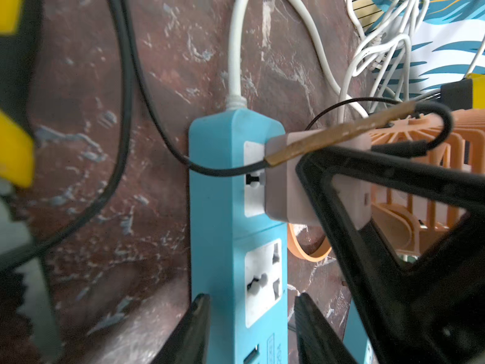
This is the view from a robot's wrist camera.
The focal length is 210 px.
Q: Which side of the fingers is the blue power strip at column 239, row 245 on, and how far over? [centimetres]
A: left: 0.6 centimeters
Q: Along the approach axis only, how far from the fingertips to the blue power strip at column 239, row 245? [centimetres]
A: 1.1 centimeters
Q: For the blue power strip at column 239, row 245, give the up-or-down offset from the gripper's boresight in the wrist image. [centimetres]
A: up: 2.1 centimeters
